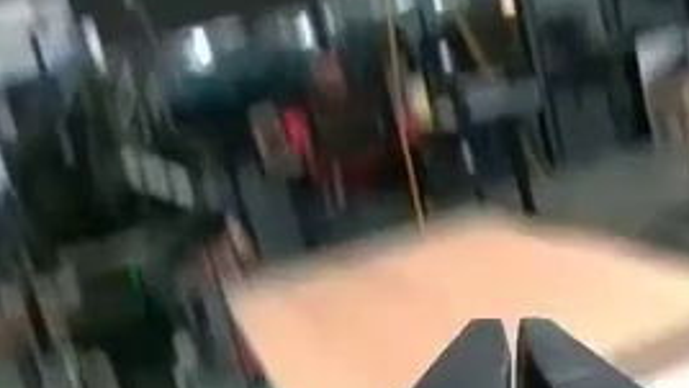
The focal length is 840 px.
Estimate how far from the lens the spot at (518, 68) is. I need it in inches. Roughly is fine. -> Close to 194 in.
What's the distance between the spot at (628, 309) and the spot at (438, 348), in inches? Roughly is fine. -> 3 in or so.
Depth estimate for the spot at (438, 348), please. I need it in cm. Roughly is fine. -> Its depth is about 35 cm.
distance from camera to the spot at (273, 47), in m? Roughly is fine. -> Looks like 4.77 m.
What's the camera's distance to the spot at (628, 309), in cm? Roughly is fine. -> The spot at (628, 309) sits about 34 cm away.
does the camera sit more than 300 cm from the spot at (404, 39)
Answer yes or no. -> Yes.
